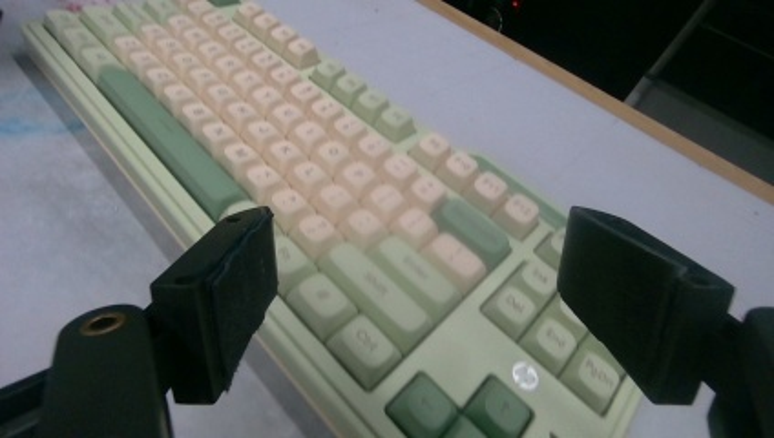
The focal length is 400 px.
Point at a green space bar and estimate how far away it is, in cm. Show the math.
Position in the image: (199, 174)
Edge pixels: (155, 152), (183, 128)
Size in pixels = sqrt((183 - 155)^2 + (152 - 128)^2) = 37 px
Actual size: about 1.7 cm
Depth = focal length * actual size / size in pixels = 400 * 1.7 / 37 = 18.4 cm
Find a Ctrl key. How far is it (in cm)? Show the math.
Position in the image: (364, 351)
Edge pixels: (343, 329), (384, 373)
Size in pixels = sqrt((384 - 343)^2 + (373 - 329)^2) = 60 px
Actual size: about 2.1 cm
Depth = focal length * actual size / size in pixels = 400 * 2.1 / 60 = 14.0 cm
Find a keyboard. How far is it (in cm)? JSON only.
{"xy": [422, 334], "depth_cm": 15.0}
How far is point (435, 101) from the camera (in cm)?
32.2
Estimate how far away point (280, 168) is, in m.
0.191
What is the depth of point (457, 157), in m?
0.208
